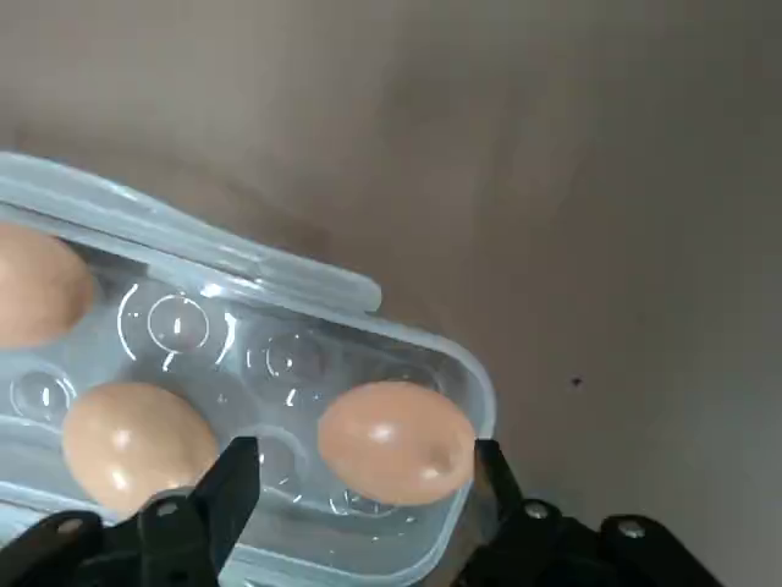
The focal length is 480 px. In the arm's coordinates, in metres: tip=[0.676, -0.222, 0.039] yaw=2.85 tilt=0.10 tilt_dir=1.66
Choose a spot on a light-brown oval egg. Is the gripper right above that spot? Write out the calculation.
Light-brown oval egg: at (44, 278)
Where the gripper would land: (368, 450)
Error right in the image ≈ -0.105 m
Error up in the image ≈ 0.058 m
Image right, in the arm's axes = (cos(yaw), sin(yaw)) = (cos(2.85), sin(2.85)) = (-0.958, 0.287)
Image up, in the arm's axes = (-sin(yaw), cos(yaw)) = (-0.287, -0.958)
Move = error right · image right + error up · image up = -0.105 · (-0.958, 0.287) + 0.058 · (-0.287, -0.958) = (0.084, -0.086) m
New position = tip + move = (0.676, -0.222) + (0.084, -0.086) = (0.760, -0.308) m
Distance to move = √(0.084² + (-0.086)²) = 0.120 m
Lined up (within 0.02 m)? 0.120 ≥ 0.02, so no
